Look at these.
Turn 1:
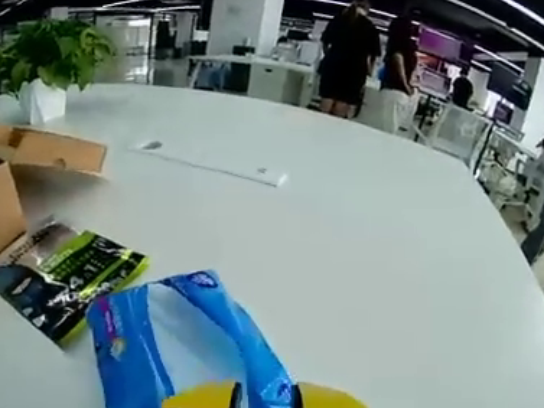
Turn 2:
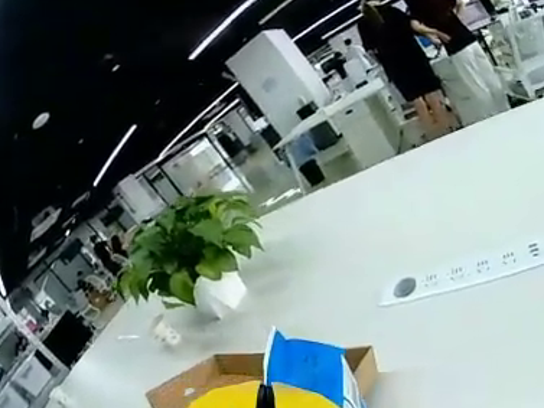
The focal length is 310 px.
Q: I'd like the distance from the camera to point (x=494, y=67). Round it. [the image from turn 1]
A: Its depth is about 2.58 metres.
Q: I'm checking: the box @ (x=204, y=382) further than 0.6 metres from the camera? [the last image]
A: No
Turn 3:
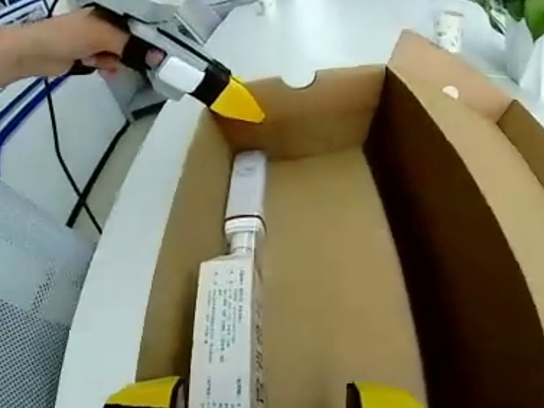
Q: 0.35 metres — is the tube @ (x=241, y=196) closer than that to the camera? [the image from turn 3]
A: Yes
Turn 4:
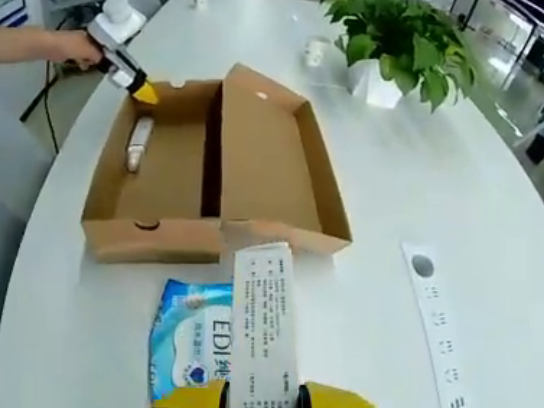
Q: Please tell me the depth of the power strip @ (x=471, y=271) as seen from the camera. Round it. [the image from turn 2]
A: About 0.36 metres from the camera.
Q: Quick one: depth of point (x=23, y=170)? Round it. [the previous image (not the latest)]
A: That's 1.22 metres.
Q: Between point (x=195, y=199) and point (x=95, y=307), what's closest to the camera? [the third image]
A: Point (x=195, y=199), it seems.
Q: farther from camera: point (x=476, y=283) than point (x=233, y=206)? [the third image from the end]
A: No
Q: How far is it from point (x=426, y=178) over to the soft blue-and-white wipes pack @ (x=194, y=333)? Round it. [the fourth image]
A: Close to 0.52 metres.
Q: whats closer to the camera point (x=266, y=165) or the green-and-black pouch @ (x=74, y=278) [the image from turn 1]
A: The green-and-black pouch @ (x=74, y=278) is in front.
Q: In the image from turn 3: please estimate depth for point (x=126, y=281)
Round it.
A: About 0.24 metres from the camera.
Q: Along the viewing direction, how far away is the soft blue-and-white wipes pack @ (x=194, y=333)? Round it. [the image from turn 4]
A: It's 0.27 metres away.
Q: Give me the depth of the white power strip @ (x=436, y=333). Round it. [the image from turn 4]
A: I'd estimate 0.35 metres.
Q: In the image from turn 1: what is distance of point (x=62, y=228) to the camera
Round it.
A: Looks like 0.29 metres.
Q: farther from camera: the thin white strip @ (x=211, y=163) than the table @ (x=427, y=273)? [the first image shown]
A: Yes
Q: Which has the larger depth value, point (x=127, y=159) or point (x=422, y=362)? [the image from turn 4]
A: Point (x=127, y=159) is the farther one.
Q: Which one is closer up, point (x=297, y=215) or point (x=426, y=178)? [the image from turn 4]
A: Point (x=297, y=215), it seems.
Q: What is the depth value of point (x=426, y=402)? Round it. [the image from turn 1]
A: 0.17 metres.
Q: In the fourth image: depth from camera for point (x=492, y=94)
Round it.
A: Depth: 3.55 metres.
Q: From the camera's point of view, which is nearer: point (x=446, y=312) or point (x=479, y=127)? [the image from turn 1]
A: That's point (x=446, y=312).
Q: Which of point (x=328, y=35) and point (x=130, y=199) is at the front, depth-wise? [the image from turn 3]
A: Point (x=130, y=199), by the look of it.
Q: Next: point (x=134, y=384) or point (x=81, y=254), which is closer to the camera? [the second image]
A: The closer one is point (x=134, y=384).
